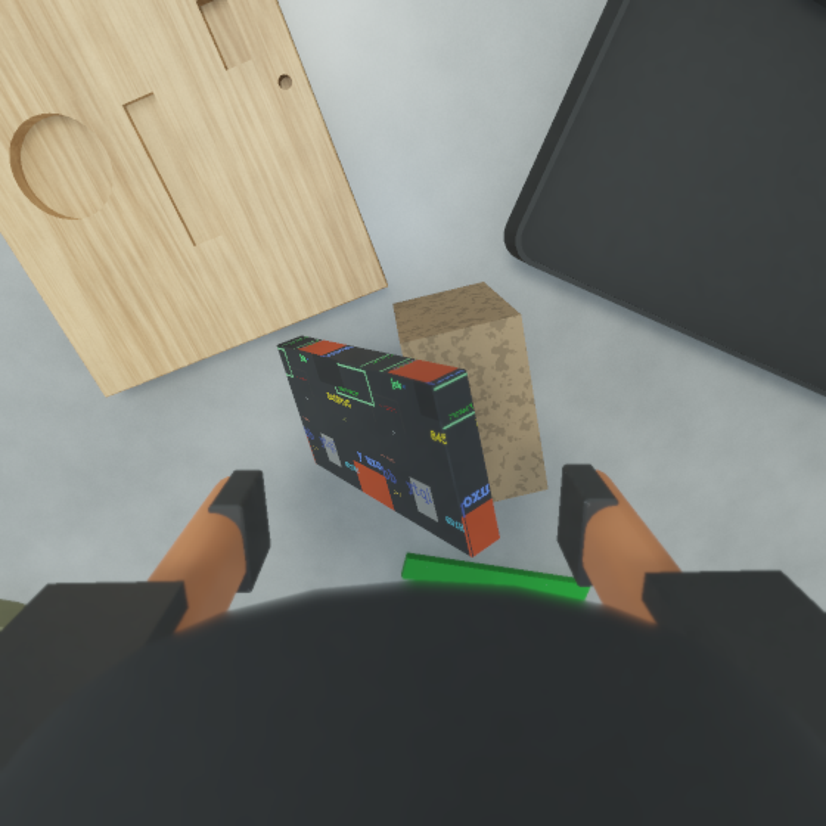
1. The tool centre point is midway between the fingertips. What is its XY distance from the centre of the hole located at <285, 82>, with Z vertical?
roughly 11.4cm
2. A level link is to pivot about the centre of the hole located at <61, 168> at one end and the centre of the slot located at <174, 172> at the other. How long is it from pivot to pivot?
roughly 3.9cm
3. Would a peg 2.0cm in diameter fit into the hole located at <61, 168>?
yes
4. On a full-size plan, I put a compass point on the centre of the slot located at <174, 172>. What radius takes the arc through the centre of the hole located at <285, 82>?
roughly 5.2cm
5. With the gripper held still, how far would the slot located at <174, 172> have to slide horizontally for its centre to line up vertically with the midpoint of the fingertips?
roughly 11.2cm
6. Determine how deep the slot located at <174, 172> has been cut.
roughly 0.3cm
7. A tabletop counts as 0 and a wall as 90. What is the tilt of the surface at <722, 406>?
roughly 0°
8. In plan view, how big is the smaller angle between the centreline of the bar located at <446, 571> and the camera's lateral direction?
roughly 13°
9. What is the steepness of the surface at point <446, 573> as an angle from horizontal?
roughly 1°
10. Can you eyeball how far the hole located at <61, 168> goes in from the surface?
roughly 0.7cm
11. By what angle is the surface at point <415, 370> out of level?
roughly 90°
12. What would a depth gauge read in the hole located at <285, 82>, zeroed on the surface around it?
roughly 0.7cm
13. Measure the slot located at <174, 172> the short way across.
roughly 1.2cm
